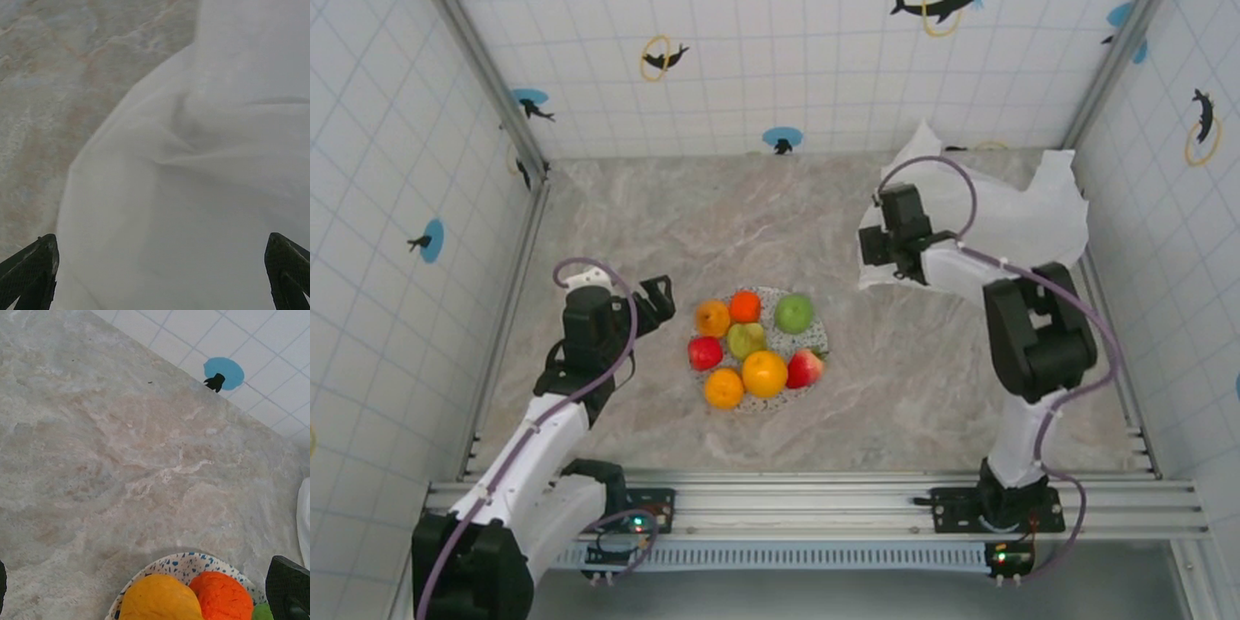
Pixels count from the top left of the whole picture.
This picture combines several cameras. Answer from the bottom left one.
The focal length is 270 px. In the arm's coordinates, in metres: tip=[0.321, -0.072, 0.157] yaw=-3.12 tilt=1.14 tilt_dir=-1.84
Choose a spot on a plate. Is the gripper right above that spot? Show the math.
Plate: pixel (179, 559)
Going straight down, the gripper lands at: (32, 615)
Error right in the image ≈ 0.136 m
Error up in the image ≈ 0.059 m
Image right, in the arm's axes = (cos(yaw), sin(yaw)) = (cos(-3.12), sin(-3.12)) = (-1.000, -0.022)
Image up, in the arm's axes = (-sin(yaw), cos(yaw)) = (0.022, -1.000)
Move = error right · image right + error up · image up = 0.136 · (-1.000, -0.022) + 0.059 · (0.022, -1.000) = (-0.135, -0.062) m
Target = tip + move = (0.321, -0.072) + (-0.135, -0.062) = (0.186, -0.134) m
Distance to move = √((-0.135)² + (-0.062)²) = 0.149 m
Lined up (within 0.02 m)? 0.149 ≥ 0.02, so no
